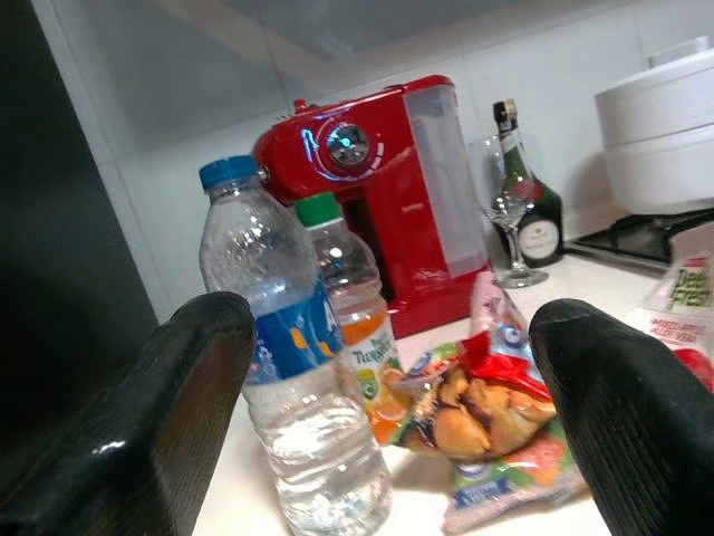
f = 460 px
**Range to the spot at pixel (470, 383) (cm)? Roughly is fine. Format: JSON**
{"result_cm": 25}

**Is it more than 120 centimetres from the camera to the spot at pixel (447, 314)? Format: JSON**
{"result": false}

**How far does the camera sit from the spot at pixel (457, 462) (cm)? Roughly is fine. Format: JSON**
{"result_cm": 24}

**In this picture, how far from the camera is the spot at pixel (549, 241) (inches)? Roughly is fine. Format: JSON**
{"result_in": 25}

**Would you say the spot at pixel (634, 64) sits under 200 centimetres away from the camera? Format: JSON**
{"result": true}

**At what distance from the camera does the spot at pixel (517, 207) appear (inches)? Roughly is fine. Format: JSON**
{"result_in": 24}

